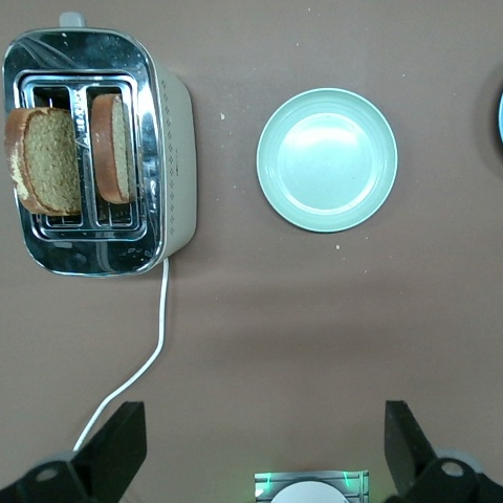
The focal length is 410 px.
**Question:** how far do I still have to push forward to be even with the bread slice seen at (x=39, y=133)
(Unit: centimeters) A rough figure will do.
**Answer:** 23 cm.

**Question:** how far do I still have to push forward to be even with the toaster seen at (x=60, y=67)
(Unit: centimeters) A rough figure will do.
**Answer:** 25 cm.

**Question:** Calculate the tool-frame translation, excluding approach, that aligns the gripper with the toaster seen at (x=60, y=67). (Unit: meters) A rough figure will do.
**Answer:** 0.22 m left and 0.22 m up.

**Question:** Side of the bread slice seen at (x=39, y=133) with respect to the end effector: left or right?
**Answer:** Left.

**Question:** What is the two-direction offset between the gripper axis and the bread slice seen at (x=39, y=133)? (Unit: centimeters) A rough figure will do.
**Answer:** 23 cm left and 16 cm up.

